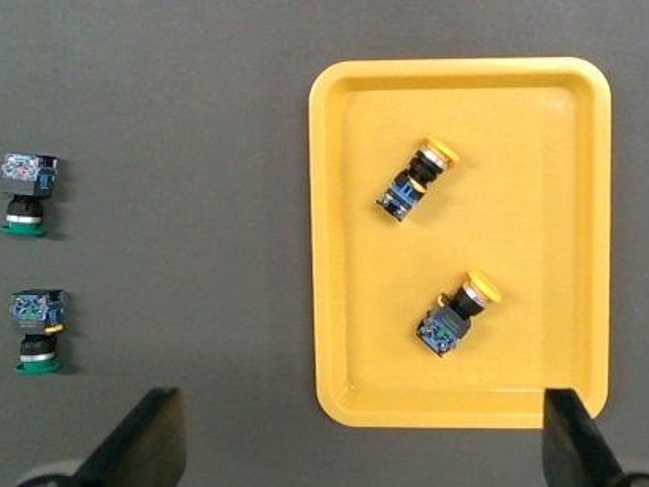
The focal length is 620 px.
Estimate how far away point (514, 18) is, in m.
0.56
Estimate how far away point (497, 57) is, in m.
0.56
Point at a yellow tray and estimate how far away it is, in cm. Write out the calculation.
Position in the image: (519, 211)
Edge pixels: (460, 61), (460, 425)
Span in the image = 425 − 61 = 364 px
Actual span ≈ 33.1 cm
Depth = focal length × actual span ÷ span in the image = 620 × 33.1 ÷ 364 = 56.4 cm
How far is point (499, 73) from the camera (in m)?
0.55
